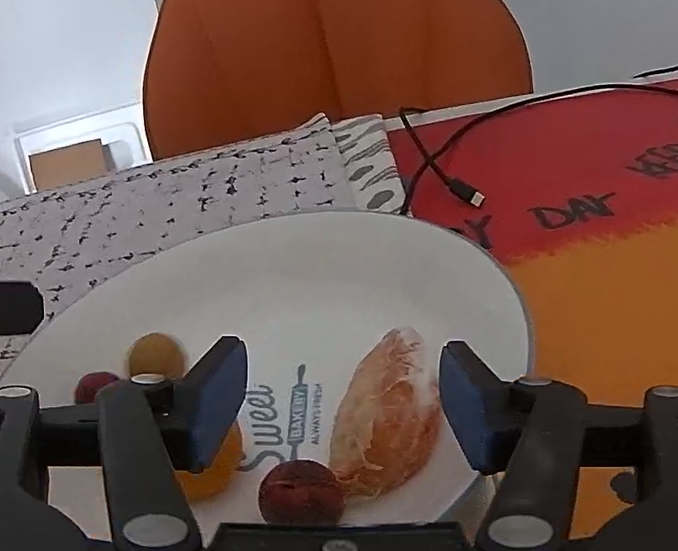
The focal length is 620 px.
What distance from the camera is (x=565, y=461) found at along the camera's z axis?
73 mm

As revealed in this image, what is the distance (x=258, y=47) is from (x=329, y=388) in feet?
1.935

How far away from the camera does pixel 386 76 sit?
2.507 feet

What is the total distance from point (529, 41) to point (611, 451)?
1436 millimetres

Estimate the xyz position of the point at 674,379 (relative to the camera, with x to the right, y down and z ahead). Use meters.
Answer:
(0.132, 0.044, 0.219)

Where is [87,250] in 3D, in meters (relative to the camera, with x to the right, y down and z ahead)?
(-0.169, -0.014, 0.396)

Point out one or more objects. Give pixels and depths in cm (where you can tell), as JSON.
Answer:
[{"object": "peeled pale orange citrus segment", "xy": [388, 419], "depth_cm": 19.0}, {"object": "orange round fruit", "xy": [215, 473]}, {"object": "red rough-skinned lychee", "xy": [301, 491], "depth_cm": 17.4}, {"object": "yellow round fruit", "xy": [155, 354], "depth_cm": 24.3}, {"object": "round white printed plate", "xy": [304, 285], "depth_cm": 27.9}, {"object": "small dark red fruit", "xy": [90, 385]}]

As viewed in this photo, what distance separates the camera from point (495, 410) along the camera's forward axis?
0.096 meters

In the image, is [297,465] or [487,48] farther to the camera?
[487,48]

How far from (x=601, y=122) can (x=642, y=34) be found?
1.934 feet

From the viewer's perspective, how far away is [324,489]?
0.175m

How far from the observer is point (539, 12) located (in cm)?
123.9

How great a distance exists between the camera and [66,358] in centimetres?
25.2

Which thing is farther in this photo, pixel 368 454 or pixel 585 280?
pixel 585 280

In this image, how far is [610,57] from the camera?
99.6cm

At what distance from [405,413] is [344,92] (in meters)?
0.646

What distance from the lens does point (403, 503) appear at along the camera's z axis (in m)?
0.173

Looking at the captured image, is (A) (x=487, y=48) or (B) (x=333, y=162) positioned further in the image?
(A) (x=487, y=48)
